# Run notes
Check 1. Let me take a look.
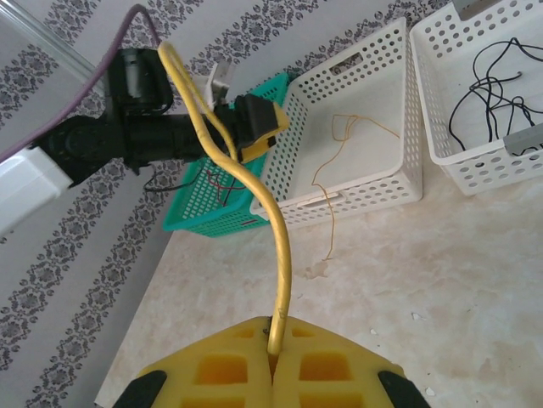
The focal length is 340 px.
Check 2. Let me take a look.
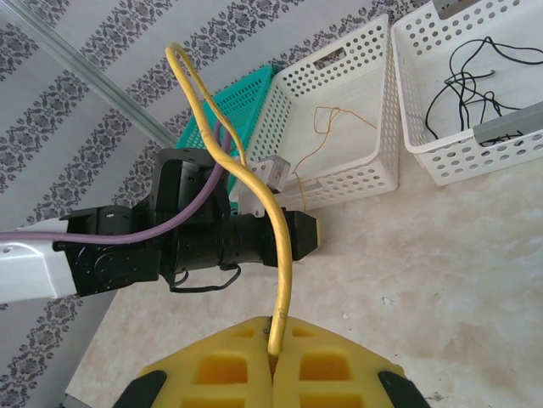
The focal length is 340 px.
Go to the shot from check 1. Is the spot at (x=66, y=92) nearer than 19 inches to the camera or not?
no
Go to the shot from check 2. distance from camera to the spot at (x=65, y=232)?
11.4 inches.
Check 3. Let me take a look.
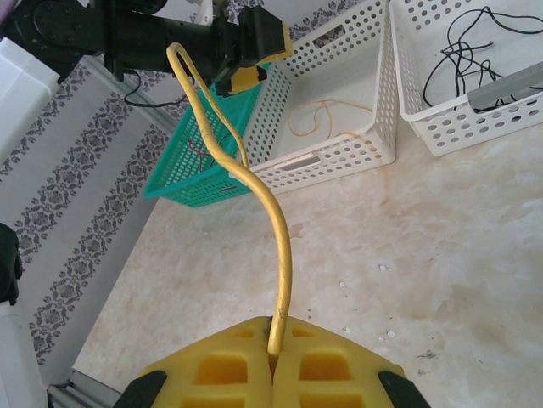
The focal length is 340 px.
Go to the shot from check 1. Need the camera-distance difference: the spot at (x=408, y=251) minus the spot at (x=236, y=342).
The gap is 13.0 inches.
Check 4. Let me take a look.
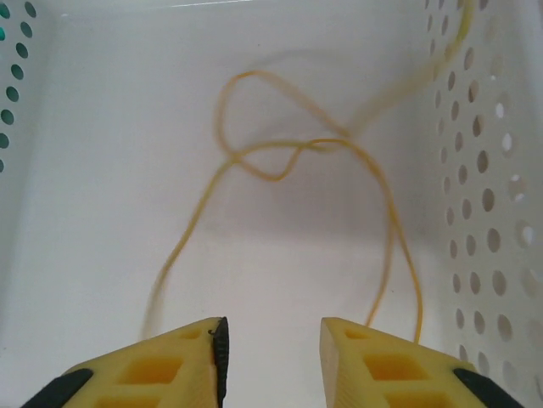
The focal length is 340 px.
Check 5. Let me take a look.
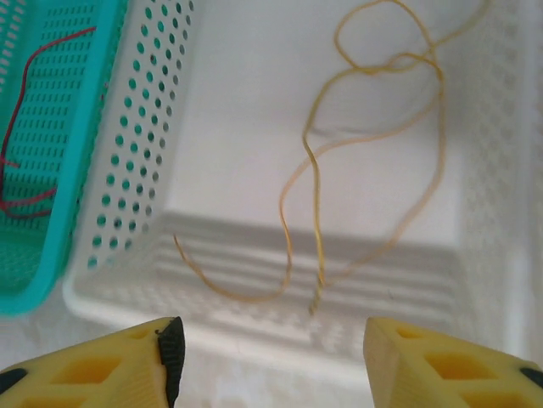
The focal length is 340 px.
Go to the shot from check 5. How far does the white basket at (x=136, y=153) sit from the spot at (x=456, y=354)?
Somewhere around 9.5 inches.
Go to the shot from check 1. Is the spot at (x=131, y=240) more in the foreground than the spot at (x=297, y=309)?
no
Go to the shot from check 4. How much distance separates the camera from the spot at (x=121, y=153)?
It's about 7.7 inches away.
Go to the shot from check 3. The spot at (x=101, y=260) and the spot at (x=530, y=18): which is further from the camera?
The spot at (x=101, y=260) is further.
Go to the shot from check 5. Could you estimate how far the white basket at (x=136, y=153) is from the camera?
The camera is 9.9 inches from the white basket at (x=136, y=153).
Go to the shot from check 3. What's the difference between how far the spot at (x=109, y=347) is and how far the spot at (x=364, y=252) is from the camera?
Just about 10.0 inches.
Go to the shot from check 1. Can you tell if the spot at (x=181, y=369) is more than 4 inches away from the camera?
no
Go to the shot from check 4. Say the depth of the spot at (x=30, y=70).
I'd say 8.0 inches.
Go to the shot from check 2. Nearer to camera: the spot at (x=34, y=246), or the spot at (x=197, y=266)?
The spot at (x=34, y=246) is the nearer one.
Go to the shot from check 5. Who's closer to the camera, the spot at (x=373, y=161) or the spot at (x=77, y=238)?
I'd say the spot at (x=77, y=238).
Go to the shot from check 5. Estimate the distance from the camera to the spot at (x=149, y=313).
About 7.9 inches from the camera.
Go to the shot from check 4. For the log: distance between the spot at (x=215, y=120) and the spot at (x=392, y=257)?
4.8 inches or so.
